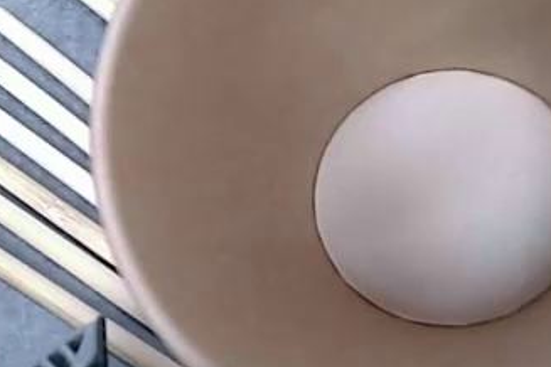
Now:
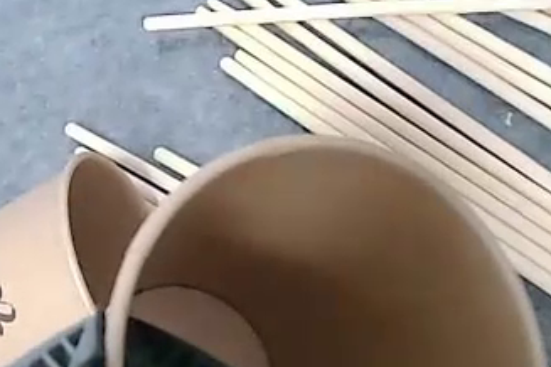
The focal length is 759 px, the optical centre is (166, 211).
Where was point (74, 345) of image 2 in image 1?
on the gripper
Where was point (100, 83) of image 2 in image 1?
out of view
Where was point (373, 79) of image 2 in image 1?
out of view
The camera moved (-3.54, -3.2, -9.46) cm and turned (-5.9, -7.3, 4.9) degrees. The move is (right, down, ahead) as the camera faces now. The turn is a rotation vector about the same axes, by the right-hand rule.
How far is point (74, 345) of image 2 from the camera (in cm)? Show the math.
Match in image 1: it moves with the camera, so can't triangulate
Estimated depth ≈ 12.3 cm
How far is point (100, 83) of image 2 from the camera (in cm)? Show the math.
Match in image 1: out of view, so can't triangulate
Estimated depth ≈ 31.6 cm
